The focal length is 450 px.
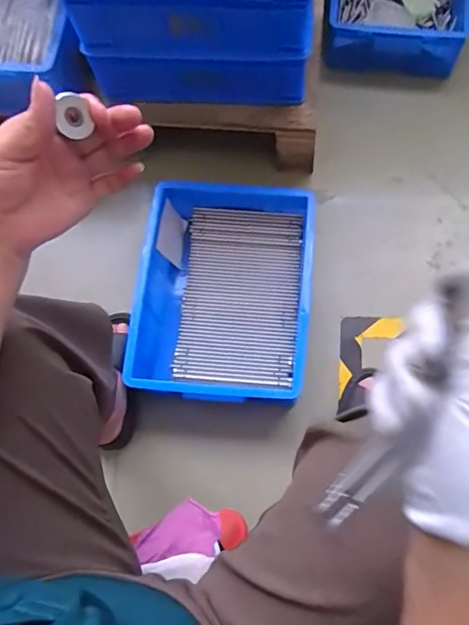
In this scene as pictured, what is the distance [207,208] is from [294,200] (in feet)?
0.598

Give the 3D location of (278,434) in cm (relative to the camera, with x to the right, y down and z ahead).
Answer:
(9.1, 24.7, 86.0)

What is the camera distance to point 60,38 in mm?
915

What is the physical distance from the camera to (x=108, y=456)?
2.781ft

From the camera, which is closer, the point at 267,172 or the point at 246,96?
the point at 246,96

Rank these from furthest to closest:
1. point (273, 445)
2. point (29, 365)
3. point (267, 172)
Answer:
point (267, 172) > point (273, 445) > point (29, 365)

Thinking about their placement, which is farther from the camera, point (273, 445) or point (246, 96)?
point (246, 96)

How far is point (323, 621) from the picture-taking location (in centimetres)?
32.4

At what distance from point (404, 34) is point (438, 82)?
14.7 cm

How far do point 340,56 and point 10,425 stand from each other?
1.088m

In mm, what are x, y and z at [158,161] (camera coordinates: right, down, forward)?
(-161, -327, 1075)

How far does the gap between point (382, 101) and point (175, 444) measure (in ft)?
3.209

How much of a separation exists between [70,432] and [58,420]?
0.020 m

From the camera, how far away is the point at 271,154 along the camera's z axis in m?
1.015

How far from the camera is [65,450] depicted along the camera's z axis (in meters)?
0.445

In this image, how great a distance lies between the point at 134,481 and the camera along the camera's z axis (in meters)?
0.824

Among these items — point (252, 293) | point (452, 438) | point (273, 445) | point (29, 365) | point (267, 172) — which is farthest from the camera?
point (267, 172)

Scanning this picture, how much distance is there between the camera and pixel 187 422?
88.0 centimetres

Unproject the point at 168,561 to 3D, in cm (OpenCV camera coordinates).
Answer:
(-8.0, 30.8, 52.8)

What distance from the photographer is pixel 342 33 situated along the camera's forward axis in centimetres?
107.3

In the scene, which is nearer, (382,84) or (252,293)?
(252,293)

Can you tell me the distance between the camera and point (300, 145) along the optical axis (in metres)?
0.974

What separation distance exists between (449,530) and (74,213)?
0.376 meters
